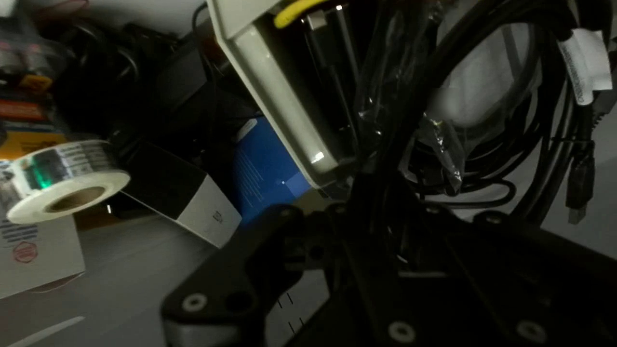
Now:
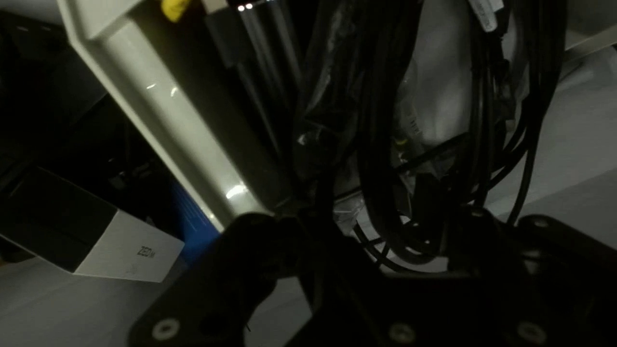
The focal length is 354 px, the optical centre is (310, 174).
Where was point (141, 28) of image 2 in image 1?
[260, 33]
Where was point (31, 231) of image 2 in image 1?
[143, 189]
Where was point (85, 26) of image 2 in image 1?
[225, 29]
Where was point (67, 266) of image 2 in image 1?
[172, 215]
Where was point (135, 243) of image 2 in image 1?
[212, 206]
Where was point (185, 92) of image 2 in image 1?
[285, 75]
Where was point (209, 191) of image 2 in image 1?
[296, 145]
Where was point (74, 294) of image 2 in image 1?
[154, 254]
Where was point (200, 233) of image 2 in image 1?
[256, 208]
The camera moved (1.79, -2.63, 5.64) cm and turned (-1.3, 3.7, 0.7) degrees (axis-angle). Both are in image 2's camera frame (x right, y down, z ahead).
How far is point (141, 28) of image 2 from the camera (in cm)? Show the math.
In image 1: (260, 33)
Lens distortion: small
Without the rotation = (260, 33) rotated by (1.3, -3.7, -0.7) degrees = (234, 23)
Shift in x = 234 - 141 = 93 px
Pixels from centre = 234 - 310 = -76 px
Depth = (focal length * move right - pixels from centre * move ahead) / shift = (354 * 1.79 - (-76) * 5.64) / 93 = (633.66 - (-428.64)) / 93 = 1062.3 / 93 = 11.4 cm
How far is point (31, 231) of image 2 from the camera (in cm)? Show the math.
In image 1: (143, 189)
Lens distortion: small
Without the rotation = (143, 189) rotated by (1.3, -3.7, -0.7) degrees = (114, 184)
Shift in x = 114 - 31 = 83 px
Pixels from centre = 114 - 310 = -196 px
Depth = (focal length * move right - pixels from centre * move ahead) / shift = (354 * 1.79 - (-196) * 5.64) / 83 = (633.66 - (-1105.44)) / 83 = 1739.1 / 83 = 21.0 cm
